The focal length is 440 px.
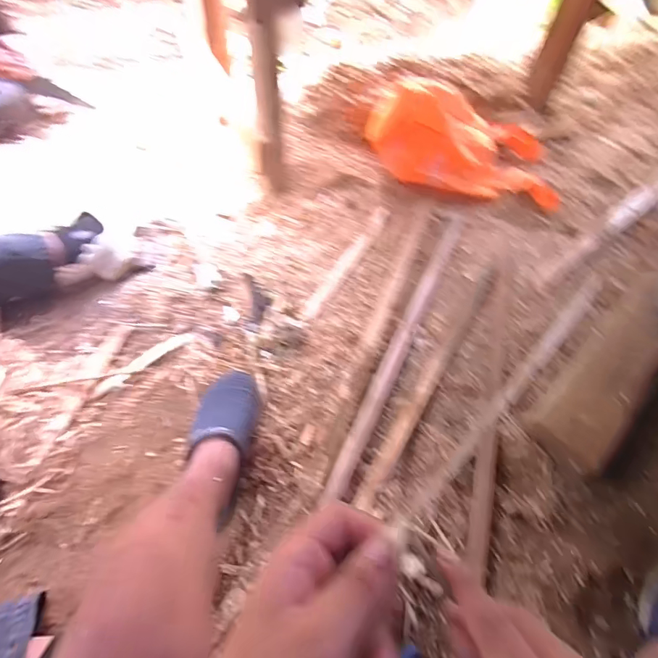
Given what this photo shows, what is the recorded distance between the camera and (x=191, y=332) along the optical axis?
880mm

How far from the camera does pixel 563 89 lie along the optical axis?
1.355 m

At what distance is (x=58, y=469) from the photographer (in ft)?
2.384

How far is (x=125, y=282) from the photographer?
3.144ft

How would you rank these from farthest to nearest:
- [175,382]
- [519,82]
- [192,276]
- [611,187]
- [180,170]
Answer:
[180,170]
[519,82]
[611,187]
[192,276]
[175,382]

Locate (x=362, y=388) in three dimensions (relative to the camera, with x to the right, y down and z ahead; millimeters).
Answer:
(62, 110, 818)

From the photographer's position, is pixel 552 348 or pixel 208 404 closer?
pixel 208 404

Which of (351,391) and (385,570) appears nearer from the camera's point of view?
(385,570)

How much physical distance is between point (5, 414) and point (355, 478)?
617 mm

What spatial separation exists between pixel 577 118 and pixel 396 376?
108.6cm

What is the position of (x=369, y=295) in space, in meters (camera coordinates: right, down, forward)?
(0.088, -0.072, 0.956)

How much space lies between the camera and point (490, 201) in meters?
1.119

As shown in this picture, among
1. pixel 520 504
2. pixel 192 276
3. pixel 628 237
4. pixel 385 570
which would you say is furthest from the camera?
pixel 628 237

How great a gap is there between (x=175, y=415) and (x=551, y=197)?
1.012 metres

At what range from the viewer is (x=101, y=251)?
96.1 cm

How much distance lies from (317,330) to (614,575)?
62.4 centimetres

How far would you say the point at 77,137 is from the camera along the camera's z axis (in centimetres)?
178.1

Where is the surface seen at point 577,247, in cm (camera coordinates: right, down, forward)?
(60.1, -19.7, 107.6)

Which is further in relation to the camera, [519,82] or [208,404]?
[519,82]

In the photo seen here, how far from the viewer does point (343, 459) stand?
0.732 metres

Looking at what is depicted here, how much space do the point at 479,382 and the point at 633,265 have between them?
0.541 m

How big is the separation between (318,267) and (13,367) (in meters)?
0.629

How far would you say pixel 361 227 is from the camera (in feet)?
3.455
